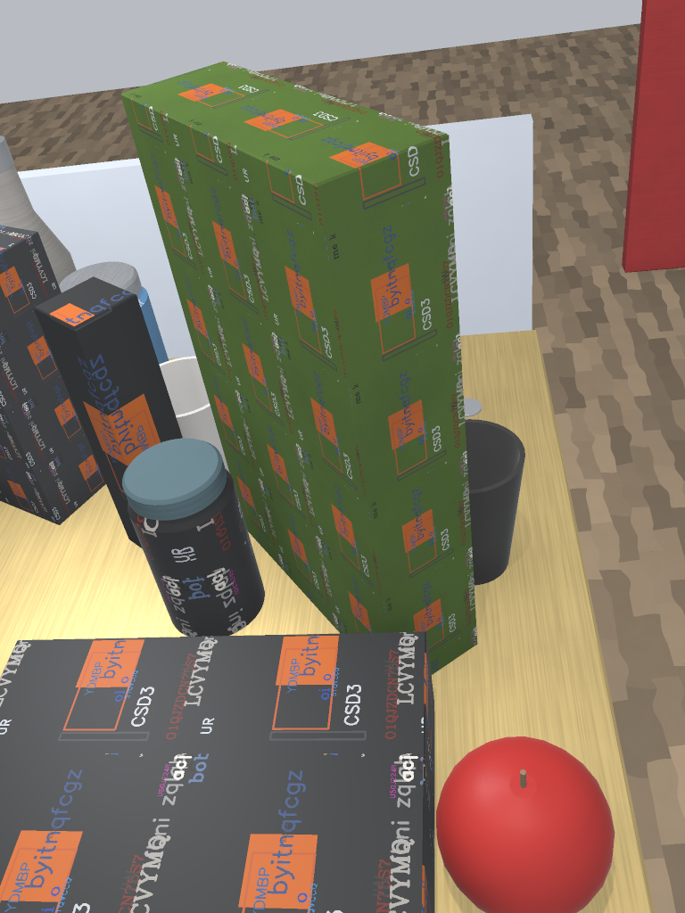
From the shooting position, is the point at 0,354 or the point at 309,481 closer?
the point at 309,481

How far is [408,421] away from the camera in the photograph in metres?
0.368

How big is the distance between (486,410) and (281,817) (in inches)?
14.96

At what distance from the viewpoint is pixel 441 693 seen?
18.52 inches

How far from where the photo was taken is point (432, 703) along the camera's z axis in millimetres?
443

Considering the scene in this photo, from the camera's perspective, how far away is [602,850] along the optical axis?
0.345 meters

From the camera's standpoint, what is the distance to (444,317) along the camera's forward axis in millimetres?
351

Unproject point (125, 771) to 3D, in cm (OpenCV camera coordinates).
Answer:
(-9.9, 14.3, 38.8)

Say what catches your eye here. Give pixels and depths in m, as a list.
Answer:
- jar [194,537]: 0.462 m

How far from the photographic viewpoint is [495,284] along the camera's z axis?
2.887 feet

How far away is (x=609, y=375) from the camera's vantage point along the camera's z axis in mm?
2054

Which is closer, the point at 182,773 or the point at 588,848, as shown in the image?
the point at 588,848

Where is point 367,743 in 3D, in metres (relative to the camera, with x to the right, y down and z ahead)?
(0.011, 0.128, 0.382)

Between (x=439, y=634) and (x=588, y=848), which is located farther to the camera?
(x=439, y=634)

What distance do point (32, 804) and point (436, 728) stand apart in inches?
7.96

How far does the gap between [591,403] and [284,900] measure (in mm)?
1778

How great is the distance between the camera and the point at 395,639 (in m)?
0.424

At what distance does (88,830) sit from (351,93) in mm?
4143
